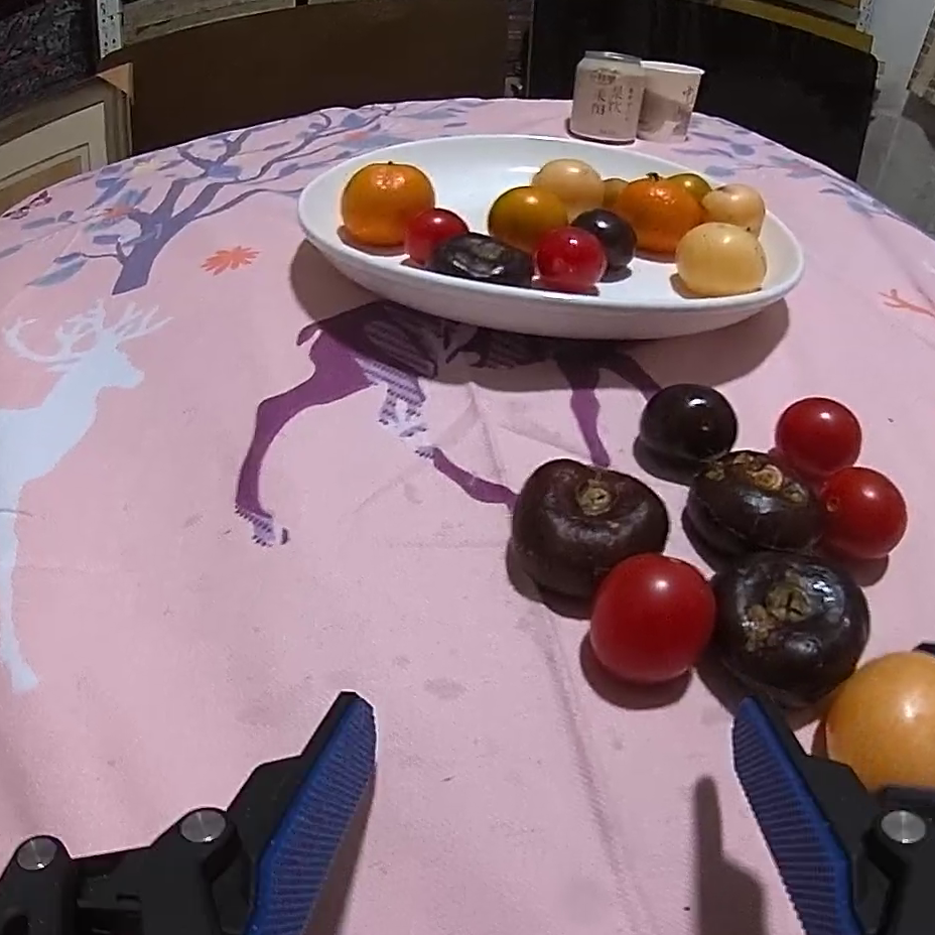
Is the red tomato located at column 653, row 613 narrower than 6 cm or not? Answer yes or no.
yes
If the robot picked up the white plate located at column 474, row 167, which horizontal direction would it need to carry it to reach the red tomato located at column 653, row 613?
right
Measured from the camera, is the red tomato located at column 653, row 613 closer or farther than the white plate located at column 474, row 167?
closer
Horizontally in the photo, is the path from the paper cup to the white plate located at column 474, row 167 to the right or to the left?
left
